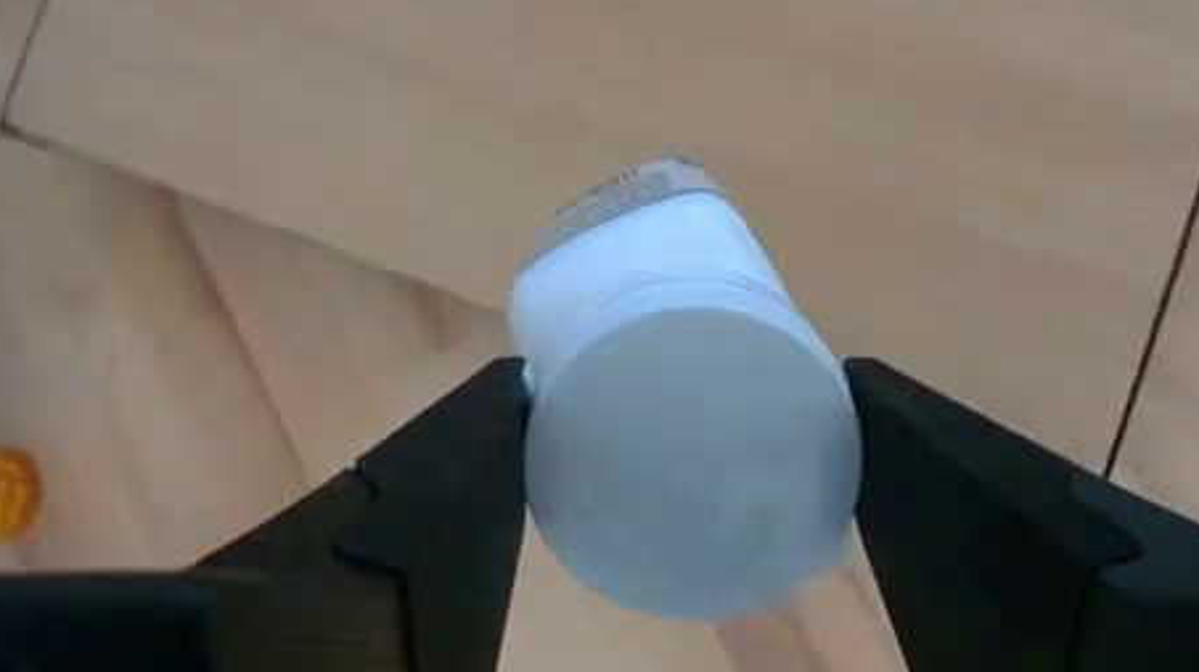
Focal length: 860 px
The longest side of the white bottle at 692,435 is approximately 6 centimeters.
The depth of the white bottle at 692,435 is 10 centimeters.
Measured across, the white bottle at 692,435 comes to 4 centimeters.
